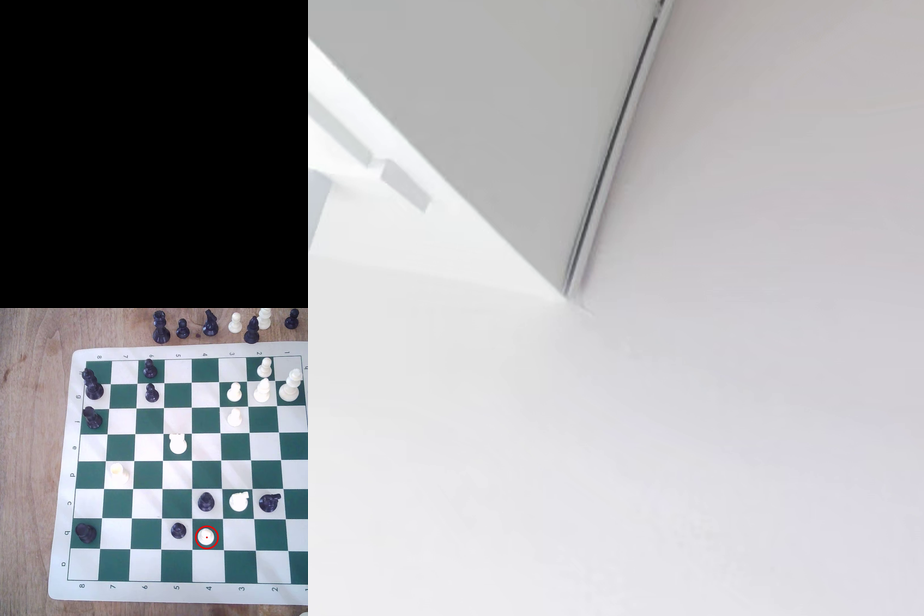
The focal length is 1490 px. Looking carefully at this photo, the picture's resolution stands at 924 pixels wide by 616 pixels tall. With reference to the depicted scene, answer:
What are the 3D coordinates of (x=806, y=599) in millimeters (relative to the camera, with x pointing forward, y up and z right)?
(1455, -293, 190)

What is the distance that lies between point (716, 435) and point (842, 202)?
289mm

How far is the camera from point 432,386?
5.661ft

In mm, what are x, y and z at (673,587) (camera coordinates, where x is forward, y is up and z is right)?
(1515, -289, 58)

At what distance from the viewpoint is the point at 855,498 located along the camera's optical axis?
4.832 feet

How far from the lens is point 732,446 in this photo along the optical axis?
1.545 m

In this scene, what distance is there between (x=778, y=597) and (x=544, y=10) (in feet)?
2.127

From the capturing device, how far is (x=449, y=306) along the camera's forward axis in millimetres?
1755

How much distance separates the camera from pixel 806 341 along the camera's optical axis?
5.096 feet

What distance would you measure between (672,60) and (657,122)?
86 mm

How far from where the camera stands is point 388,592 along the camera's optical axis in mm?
1653

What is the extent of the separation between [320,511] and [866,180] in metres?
0.755

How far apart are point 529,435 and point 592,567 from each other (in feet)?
0.574

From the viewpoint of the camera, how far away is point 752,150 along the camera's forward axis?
166.7cm

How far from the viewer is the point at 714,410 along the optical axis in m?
1.567

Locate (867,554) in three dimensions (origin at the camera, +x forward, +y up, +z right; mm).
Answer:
(1447, -247, 250)

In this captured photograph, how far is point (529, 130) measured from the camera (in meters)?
1.498

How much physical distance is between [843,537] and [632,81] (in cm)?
61.9
